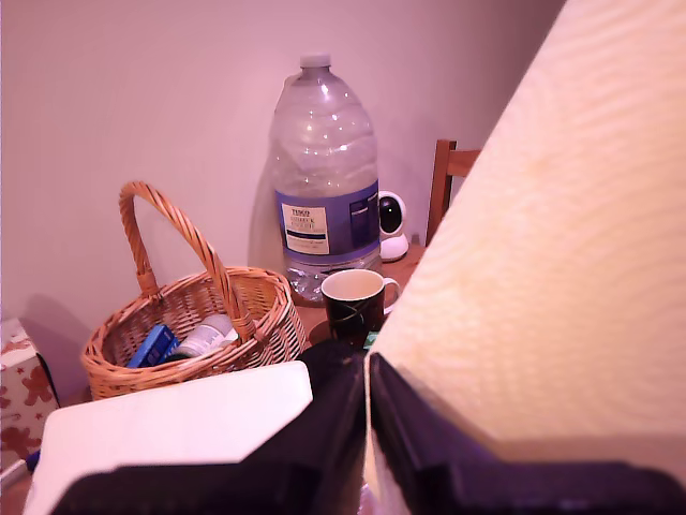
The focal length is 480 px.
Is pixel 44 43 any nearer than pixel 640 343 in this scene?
No

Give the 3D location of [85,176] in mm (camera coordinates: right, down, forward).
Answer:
(-299, -98, 550)

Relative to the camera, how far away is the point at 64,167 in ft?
1.747

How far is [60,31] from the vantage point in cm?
49.3

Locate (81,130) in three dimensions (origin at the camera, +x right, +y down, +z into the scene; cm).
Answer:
(-29.4, -14.6, 53.4)

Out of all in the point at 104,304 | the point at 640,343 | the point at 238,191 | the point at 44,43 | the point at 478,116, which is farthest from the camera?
the point at 478,116

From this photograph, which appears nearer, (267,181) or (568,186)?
(568,186)

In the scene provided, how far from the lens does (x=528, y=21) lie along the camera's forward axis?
1.125 m

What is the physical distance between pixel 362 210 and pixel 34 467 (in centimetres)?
45.9

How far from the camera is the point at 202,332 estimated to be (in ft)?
1.882

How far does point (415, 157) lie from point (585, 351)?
88.2cm

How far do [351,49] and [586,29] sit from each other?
722 millimetres

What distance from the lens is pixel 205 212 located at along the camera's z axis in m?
0.671

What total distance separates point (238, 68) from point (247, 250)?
257 mm

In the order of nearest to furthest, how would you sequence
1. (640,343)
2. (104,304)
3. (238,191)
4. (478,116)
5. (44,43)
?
1. (640,343)
2. (44,43)
3. (104,304)
4. (238,191)
5. (478,116)

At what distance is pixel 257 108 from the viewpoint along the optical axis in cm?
68.2

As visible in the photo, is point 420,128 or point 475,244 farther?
point 420,128

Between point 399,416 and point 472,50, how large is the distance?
1.031 meters

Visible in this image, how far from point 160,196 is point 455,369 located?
0.372 metres

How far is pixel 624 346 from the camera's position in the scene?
10.3 cm

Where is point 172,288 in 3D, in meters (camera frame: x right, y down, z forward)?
(-0.212, 0.029, 0.578)

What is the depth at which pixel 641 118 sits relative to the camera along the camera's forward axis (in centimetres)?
9.6

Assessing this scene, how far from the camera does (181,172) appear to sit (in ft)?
2.066
